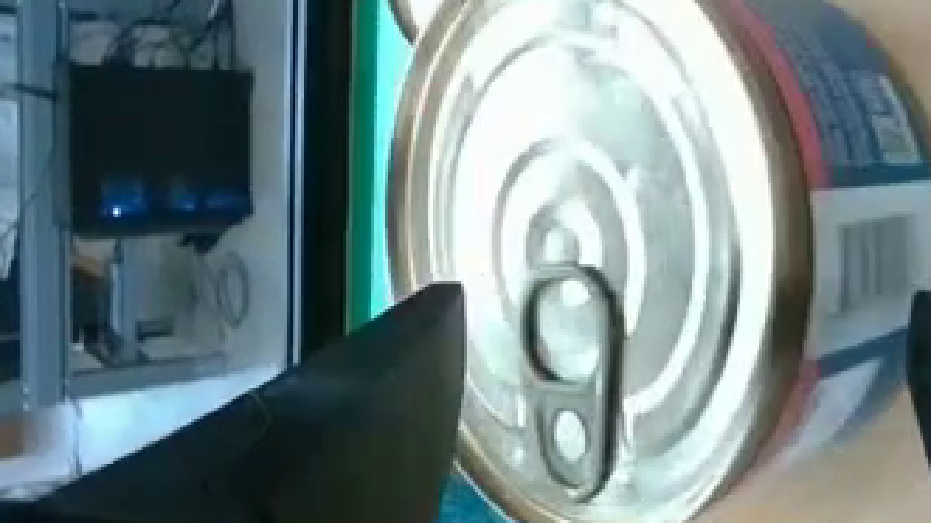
The lateral offset of the silver-lidded tin at <668, 186> from the gripper fingertips is 0.1 in left.
